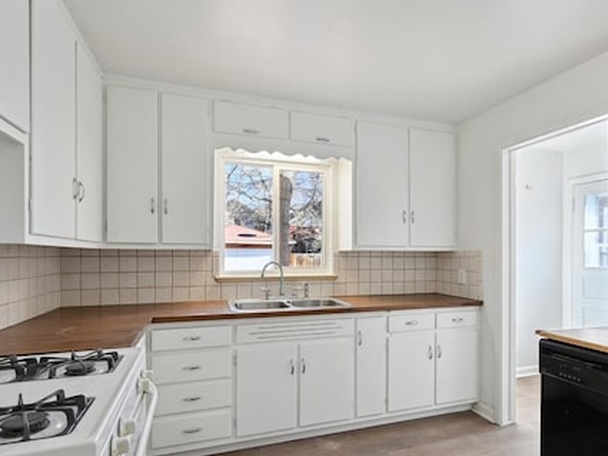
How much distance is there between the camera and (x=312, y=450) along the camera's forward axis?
2353 mm

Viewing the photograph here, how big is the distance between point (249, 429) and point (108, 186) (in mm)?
1725

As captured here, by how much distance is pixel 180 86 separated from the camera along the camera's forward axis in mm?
2661

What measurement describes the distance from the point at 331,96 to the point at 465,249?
161 centimetres

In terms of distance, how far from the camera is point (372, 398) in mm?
2613

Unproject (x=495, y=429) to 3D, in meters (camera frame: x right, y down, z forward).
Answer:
(1.36, 1.42, 2.55)

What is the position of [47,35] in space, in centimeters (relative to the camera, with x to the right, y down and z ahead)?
(-100, -75, 169)

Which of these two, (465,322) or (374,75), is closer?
(374,75)

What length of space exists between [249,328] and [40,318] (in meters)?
1.12

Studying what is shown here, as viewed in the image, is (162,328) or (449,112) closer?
(162,328)

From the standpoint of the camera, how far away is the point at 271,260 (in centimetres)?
312

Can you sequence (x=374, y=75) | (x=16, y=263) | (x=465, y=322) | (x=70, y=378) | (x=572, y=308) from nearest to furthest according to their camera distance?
(x=70, y=378) → (x=16, y=263) → (x=374, y=75) → (x=465, y=322) → (x=572, y=308)

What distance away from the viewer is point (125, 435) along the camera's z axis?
102 centimetres

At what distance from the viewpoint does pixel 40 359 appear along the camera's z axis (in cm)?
136

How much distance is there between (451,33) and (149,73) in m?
1.75

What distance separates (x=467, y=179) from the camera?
3130 mm

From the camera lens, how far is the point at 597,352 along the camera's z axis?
1.32 m

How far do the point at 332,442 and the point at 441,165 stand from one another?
2296 millimetres

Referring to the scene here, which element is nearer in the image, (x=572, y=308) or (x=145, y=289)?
(x=145, y=289)

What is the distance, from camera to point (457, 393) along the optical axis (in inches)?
110

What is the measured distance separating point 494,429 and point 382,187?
195 centimetres

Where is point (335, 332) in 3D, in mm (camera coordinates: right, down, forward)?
(219, 705, 2559)

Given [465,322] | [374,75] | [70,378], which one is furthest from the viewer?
[465,322]
